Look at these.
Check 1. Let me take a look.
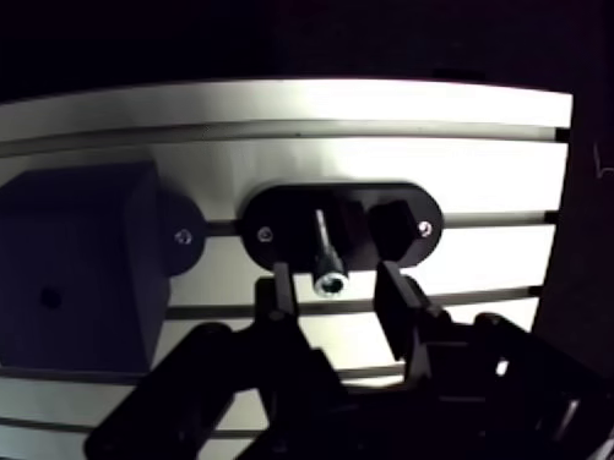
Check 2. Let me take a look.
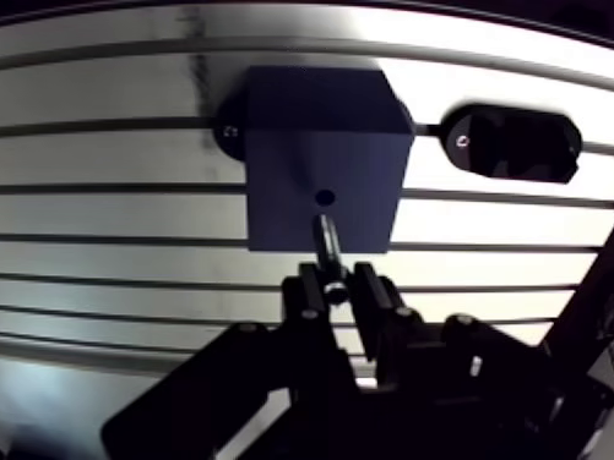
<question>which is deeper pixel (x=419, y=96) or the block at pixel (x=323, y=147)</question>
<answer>My answer is pixel (x=419, y=96).</answer>
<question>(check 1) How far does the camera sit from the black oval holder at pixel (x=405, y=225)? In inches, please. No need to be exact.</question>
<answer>The camera is 8 in from the black oval holder at pixel (x=405, y=225).</answer>
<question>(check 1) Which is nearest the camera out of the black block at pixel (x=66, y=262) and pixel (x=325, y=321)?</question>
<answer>Looks like the black block at pixel (x=66, y=262).</answer>
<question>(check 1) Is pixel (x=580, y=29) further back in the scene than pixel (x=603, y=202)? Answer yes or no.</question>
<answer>No</answer>
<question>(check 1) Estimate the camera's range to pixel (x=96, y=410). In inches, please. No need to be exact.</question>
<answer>Maybe 11 in.</answer>
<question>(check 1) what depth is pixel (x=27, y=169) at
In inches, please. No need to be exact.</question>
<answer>Maybe 8 in.</answer>
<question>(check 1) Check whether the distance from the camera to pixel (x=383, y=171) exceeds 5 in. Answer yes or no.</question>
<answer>Yes</answer>
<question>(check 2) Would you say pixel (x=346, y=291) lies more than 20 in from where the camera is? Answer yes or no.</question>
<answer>No</answer>
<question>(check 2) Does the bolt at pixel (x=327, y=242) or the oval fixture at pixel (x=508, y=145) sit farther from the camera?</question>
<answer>That would be the oval fixture.</answer>
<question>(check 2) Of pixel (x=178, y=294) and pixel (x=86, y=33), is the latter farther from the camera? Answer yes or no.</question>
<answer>No</answer>
